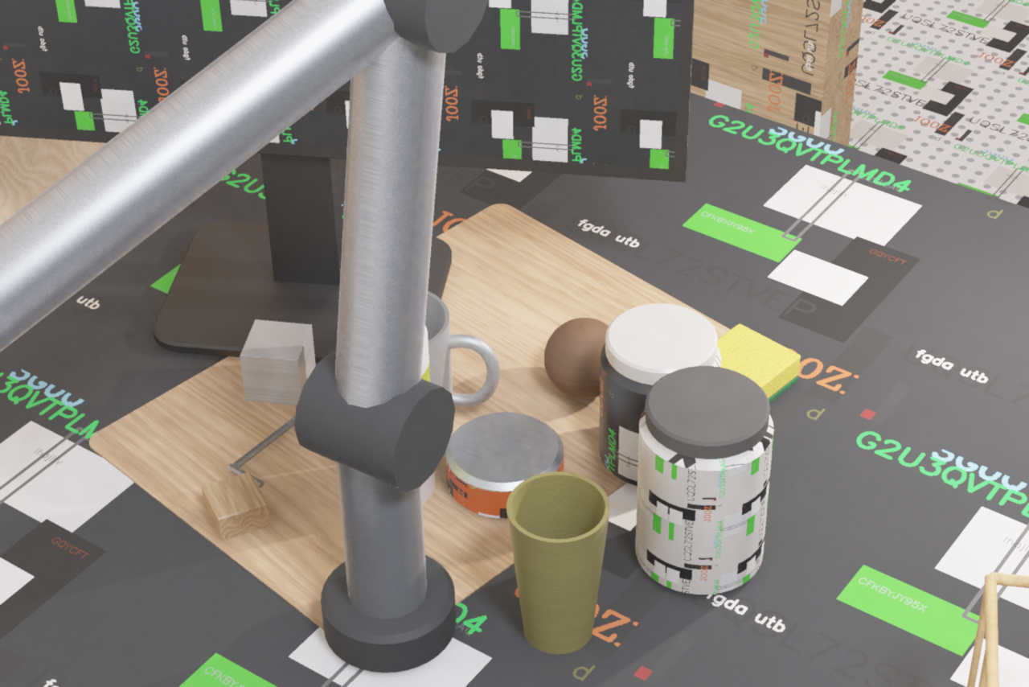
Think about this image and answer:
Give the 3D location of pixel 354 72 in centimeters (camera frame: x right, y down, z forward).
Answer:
(-8.7, -14.8, 113.4)

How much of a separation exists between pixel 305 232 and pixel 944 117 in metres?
1.92

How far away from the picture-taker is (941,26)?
3572mm

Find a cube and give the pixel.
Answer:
[276, 361]

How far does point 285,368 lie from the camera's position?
1560 millimetres

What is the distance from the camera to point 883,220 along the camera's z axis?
176.5 cm

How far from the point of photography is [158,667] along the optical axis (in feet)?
4.51

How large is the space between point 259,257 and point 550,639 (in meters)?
0.50

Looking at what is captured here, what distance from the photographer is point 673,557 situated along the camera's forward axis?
1399mm

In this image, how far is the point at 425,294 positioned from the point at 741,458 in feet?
0.82

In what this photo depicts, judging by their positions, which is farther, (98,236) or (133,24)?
(133,24)

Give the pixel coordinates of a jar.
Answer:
[703,479]

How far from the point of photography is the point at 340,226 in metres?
1.67

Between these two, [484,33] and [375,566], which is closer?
[375,566]

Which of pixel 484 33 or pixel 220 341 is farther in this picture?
pixel 220 341

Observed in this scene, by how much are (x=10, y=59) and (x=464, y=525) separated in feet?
1.64

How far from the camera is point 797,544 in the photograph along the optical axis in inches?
57.42

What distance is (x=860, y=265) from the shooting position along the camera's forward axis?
5.627 feet

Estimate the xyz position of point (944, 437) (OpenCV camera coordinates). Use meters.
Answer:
(0.319, 0.070, 1.545)
